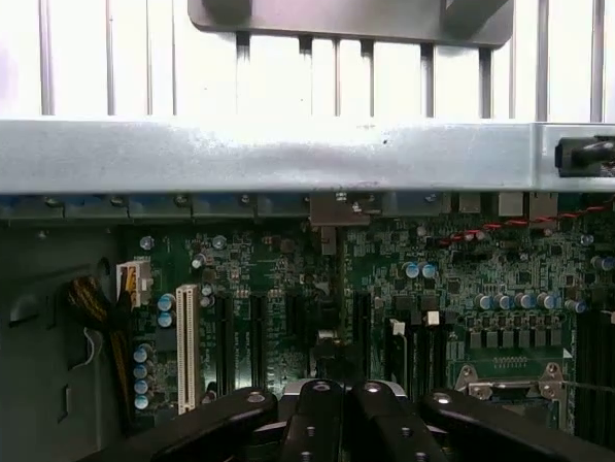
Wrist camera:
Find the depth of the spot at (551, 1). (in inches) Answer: ~10.5 in.
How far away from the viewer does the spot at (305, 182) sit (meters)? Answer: ~0.091 m.
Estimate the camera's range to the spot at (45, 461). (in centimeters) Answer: ~16.5 cm.
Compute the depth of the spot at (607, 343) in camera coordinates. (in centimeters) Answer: ~25.0 cm.
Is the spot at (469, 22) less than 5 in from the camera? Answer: No.
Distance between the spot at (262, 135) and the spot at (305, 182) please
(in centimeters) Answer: ~1.4 cm.
